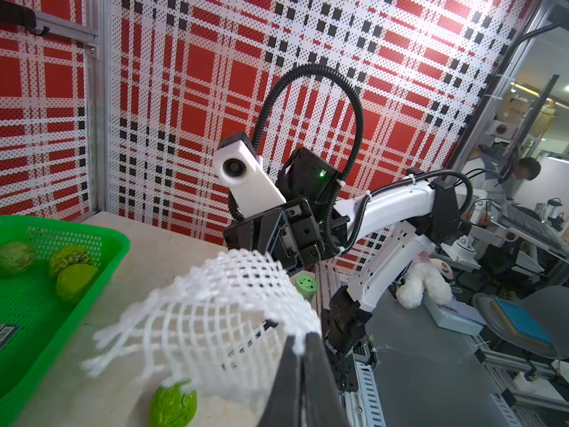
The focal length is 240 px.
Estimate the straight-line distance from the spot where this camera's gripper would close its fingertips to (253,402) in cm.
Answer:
2.4

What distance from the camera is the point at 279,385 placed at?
0.068 m

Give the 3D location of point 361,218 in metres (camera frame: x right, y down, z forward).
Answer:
(0.122, 0.007, 0.371)

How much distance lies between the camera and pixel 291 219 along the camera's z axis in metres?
0.251

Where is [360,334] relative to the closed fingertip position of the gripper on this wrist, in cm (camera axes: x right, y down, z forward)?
(15.7, 19.3, 41.2)

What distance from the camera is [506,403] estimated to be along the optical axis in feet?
1.887

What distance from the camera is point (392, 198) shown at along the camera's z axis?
395 millimetres

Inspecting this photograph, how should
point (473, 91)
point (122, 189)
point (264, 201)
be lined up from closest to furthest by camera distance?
1. point (264, 201)
2. point (473, 91)
3. point (122, 189)

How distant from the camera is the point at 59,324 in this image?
0.468 m

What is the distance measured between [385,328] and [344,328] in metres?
0.253

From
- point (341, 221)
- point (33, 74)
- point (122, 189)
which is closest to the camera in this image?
point (341, 221)

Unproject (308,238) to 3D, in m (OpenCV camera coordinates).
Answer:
(0.027, 0.025, 0.253)

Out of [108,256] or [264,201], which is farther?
[108,256]

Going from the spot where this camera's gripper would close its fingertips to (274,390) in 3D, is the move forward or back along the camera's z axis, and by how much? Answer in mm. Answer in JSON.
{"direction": "back", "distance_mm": 29}

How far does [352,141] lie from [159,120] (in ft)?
1.849

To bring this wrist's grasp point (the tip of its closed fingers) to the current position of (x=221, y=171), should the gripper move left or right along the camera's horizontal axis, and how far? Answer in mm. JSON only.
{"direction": "left", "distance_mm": 67}

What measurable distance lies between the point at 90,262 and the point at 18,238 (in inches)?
5.68

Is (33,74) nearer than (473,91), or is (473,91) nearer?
(33,74)

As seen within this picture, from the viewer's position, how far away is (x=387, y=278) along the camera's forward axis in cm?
48.5

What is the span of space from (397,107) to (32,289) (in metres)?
0.923

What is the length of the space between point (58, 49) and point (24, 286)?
48.3 cm

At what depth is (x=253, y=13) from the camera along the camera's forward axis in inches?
23.51

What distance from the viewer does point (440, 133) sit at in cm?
66.8

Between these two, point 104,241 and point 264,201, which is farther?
point 104,241

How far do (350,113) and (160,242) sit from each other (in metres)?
0.657

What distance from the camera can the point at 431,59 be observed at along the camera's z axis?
601mm

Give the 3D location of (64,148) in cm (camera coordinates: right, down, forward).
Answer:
(-56.9, -15.9, 66.5)
